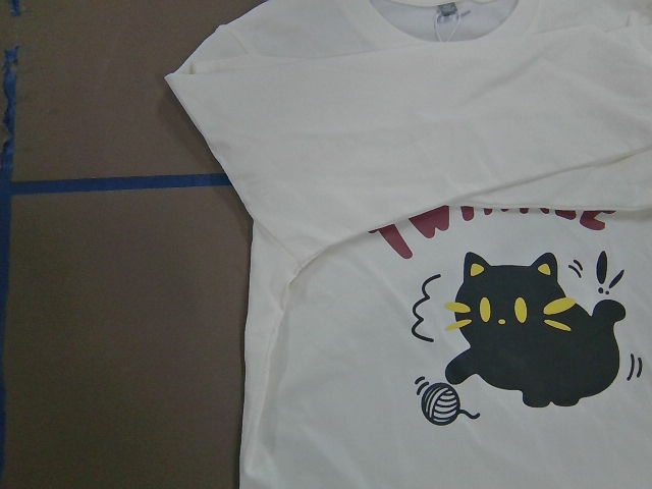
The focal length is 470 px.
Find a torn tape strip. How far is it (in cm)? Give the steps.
Position in the image: (214, 178)
Edge pixels: (11, 188), (227, 179)
Apparent size = sqrt((227 - 11)**2 + (188 - 179)**2) = 216 px
Real size ~ 15.8 cm
Depth = focal length * real size / apparent size = 470 * 15.8 / 216 = 34.4 cm
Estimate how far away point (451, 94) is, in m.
0.405
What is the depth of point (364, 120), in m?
0.390
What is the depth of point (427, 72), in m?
0.408
